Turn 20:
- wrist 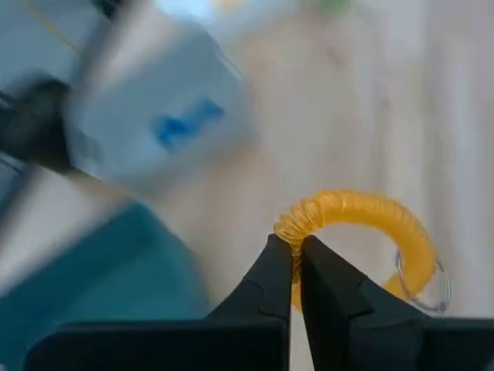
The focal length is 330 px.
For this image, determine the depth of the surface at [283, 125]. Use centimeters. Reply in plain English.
Estimated at 40.5 centimetres.
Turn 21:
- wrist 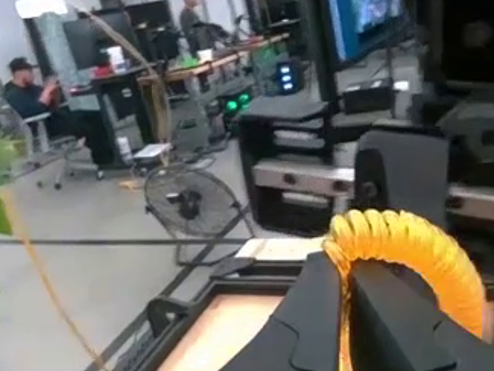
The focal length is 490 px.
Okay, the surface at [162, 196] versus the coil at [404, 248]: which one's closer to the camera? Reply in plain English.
Pretty sure it's the coil at [404, 248].
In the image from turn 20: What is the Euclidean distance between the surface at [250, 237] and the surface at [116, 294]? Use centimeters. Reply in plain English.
Somewhere around 15.8 centimetres.
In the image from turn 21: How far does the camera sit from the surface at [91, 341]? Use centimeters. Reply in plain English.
It's roughly 235.3 centimetres from the lens.
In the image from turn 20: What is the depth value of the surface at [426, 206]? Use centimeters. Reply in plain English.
Approximately 30.0 centimetres.
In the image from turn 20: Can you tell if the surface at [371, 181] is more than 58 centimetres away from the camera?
nope
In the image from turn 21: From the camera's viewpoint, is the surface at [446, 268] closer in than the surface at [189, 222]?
yep
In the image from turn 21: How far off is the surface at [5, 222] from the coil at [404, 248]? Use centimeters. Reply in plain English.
30.8 centimetres or so.
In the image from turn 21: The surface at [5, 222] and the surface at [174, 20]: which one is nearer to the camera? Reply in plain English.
The surface at [5, 222] is nearer the lens.
